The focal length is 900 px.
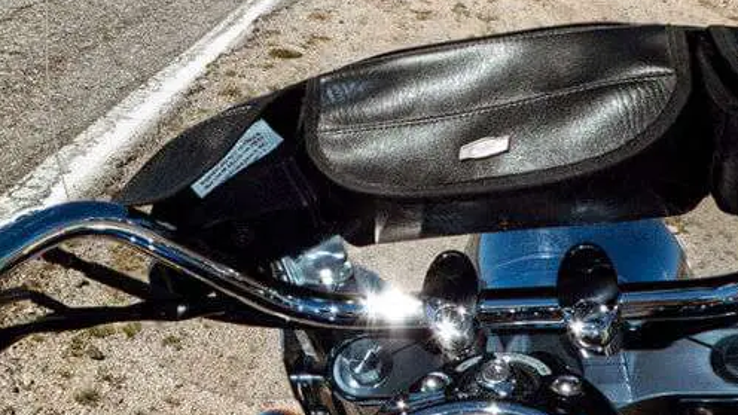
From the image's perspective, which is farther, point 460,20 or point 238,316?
point 460,20

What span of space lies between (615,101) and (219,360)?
188cm

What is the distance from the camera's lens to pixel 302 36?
5.07 meters

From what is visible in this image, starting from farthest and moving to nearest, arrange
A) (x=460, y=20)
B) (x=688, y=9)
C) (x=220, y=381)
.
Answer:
(x=460, y=20), (x=220, y=381), (x=688, y=9)

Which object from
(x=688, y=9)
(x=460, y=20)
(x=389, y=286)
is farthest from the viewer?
(x=460, y=20)

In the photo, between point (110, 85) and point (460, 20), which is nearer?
point (460, 20)

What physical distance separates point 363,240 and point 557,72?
35 cm

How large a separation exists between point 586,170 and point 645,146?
73mm

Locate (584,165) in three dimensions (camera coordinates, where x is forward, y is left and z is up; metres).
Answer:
(1.14, -0.26, 0.05)

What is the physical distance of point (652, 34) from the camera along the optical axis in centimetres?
126

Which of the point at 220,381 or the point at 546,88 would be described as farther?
the point at 220,381

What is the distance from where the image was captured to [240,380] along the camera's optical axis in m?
2.37

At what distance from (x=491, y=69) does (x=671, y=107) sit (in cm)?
23

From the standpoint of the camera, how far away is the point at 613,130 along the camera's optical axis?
1.16 m

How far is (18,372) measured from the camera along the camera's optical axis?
2.79 meters

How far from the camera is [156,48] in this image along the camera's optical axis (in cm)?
582

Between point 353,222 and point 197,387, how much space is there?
5.56 feet

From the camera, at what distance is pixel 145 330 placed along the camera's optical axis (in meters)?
3.02

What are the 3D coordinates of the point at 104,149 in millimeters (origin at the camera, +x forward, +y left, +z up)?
(4223, 1283, 281)

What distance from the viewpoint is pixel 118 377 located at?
9.22ft

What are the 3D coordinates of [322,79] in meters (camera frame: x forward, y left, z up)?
(1.32, 0.07, 0.19)

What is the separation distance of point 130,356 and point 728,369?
2128 millimetres

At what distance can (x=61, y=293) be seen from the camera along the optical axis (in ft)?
10.4
